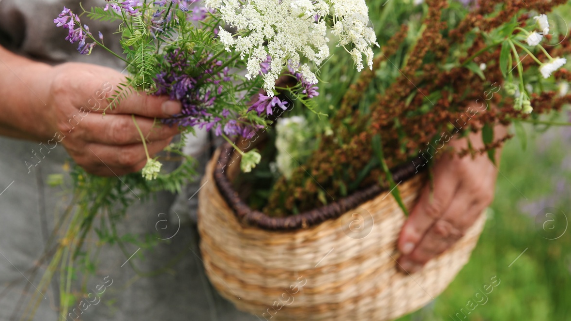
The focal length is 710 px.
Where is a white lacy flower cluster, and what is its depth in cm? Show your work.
Location: (295, 15)
Endpoints: (219, 29), (363, 0)
Size in the image = sqrt((363 - 219)^2 + (29 - 0)^2) = 147 px
Real size: about 9.9 cm
Distance from the camera = focal length * real size / size in the image = 710 * 9.9 / 147 = 47.8 cm
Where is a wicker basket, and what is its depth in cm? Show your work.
Location: (317, 255)
Endpoints: (201, 239), (454, 274)
Size in the image = sqrt((454 - 201)^2 + (274 - 239)^2) = 255 px
Real size: about 24.6 cm
Distance from the camera = focal length * real size / size in the image = 710 * 24.6 / 255 = 68.5 cm
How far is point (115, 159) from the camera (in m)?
0.63
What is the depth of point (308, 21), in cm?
48.1
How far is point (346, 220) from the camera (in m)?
0.67
